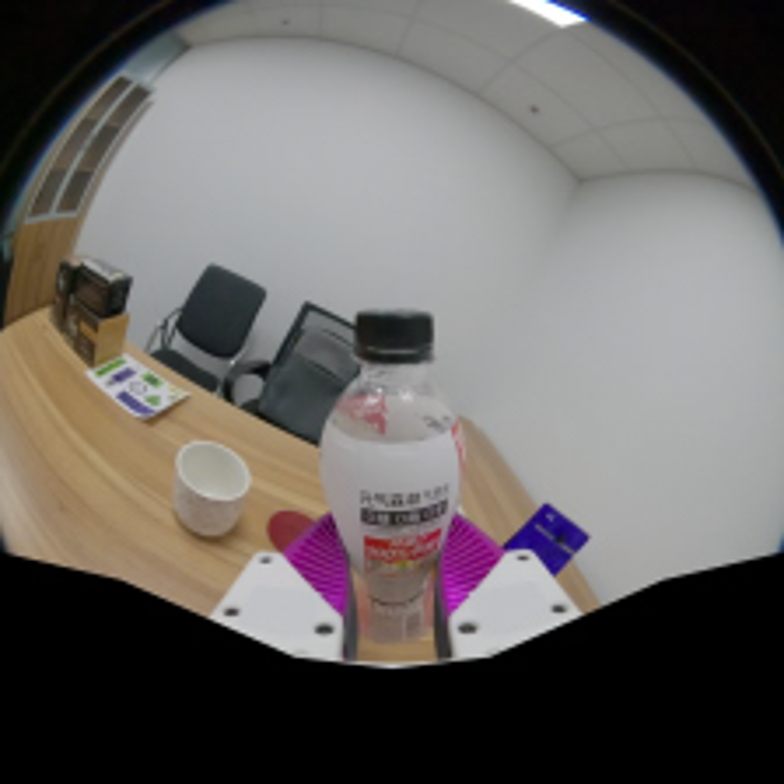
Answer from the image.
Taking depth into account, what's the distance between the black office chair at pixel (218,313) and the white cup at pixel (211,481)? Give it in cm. roughly 116.9 centimetres
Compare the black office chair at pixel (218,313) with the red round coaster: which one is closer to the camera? The closer one is the red round coaster.
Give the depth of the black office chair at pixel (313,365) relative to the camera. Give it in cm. Roughly 112.9 centimetres from the viewpoint.
